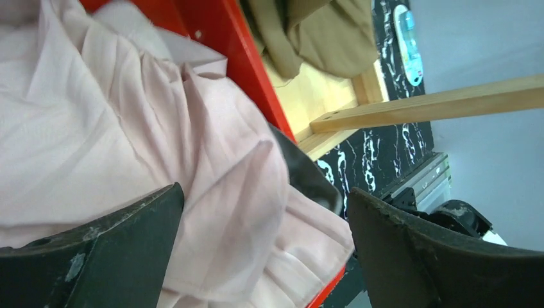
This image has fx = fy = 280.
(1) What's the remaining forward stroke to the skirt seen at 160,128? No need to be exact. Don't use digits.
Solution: Four centimetres
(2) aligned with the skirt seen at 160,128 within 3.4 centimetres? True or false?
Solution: False
